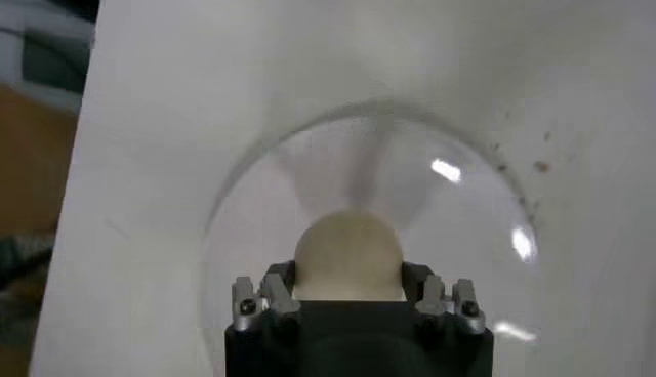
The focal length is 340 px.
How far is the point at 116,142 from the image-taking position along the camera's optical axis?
0.998ft

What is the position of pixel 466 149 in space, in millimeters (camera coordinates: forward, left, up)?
(298, -120, 36)

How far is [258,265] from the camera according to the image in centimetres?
30.4

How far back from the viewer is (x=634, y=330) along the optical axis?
1.103ft

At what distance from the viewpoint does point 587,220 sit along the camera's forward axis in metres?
0.330

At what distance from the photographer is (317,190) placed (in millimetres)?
305

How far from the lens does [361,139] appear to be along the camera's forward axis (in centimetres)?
29.8

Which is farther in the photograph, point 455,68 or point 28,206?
point 28,206

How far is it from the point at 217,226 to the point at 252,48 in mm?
165

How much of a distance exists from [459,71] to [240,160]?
0.734 ft

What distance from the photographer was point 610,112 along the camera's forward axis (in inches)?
12.89

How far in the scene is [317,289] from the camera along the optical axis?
218mm

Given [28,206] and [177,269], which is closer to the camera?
[177,269]

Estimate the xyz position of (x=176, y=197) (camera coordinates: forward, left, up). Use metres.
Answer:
(0.309, 0.143, -0.007)

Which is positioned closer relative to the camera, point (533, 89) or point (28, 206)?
point (533, 89)

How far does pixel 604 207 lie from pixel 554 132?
91 mm

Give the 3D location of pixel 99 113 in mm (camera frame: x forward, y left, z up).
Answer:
(302, 211, 70)

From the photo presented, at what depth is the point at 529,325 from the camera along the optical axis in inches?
12.64

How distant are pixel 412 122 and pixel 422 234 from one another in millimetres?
104

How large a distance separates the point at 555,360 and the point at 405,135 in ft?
0.893

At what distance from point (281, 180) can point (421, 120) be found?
143 mm
